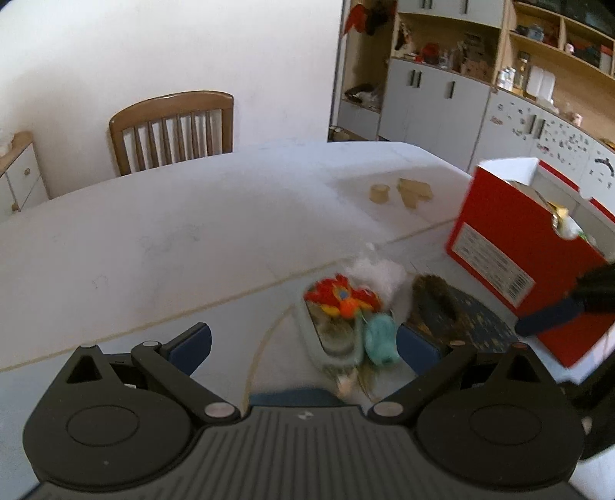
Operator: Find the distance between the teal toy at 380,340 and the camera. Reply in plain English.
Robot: Approximately 0.187 metres.
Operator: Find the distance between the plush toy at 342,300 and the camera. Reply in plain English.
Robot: Approximately 0.201 metres.
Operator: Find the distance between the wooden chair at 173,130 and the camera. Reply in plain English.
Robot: Approximately 0.917 metres.
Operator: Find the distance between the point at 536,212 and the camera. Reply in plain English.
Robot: Approximately 0.194 metres.
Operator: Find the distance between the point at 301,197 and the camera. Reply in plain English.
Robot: Approximately 0.363 metres.
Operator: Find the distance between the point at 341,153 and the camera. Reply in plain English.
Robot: Approximately 0.497 metres.
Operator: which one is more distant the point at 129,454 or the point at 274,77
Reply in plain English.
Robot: The farther one is the point at 274,77.
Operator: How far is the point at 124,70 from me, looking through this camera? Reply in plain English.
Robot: Estimated at 0.686 metres.
